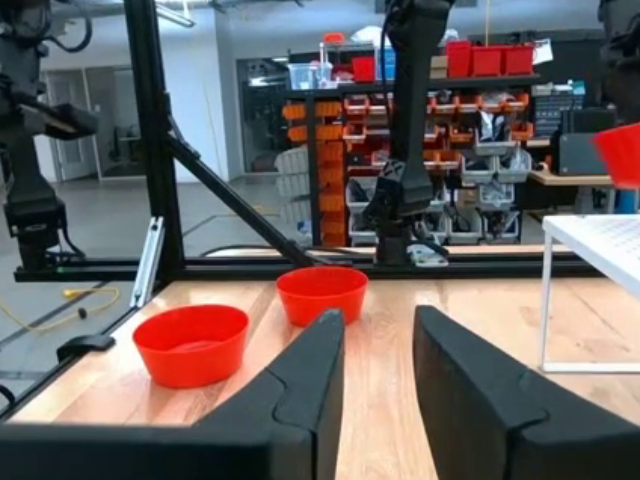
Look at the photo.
<question>How far is point x=376, y=403 from point x=135, y=355?
a) 2465 millimetres b) 280 millimetres c) 578 millimetres d) 1194 millimetres</question>
<answer>b</answer>
<question>Please compare point x=387, y=225 and point x=542, y=101 and say which is nearer to the camera.
a) point x=387, y=225 b) point x=542, y=101</question>
<answer>a</answer>
<question>How much more distant from the viewpoint is point x=313, y=95 than point x=135, y=355?
a) 8842 millimetres b) 4345 millimetres c) 17993 millimetres d) 2135 millimetres</question>
<answer>d</answer>
<question>Checking: how far is point x=485, y=55 from my camera right now?
a) 3514 millimetres b) 2091 millimetres c) 1244 millimetres</question>
<answer>b</answer>
<question>Compute the depth of point x=376, y=403 in camera coordinates.
a) 843 millimetres b) 226 millimetres c) 437 millimetres d) 117 millimetres</question>
<answer>c</answer>
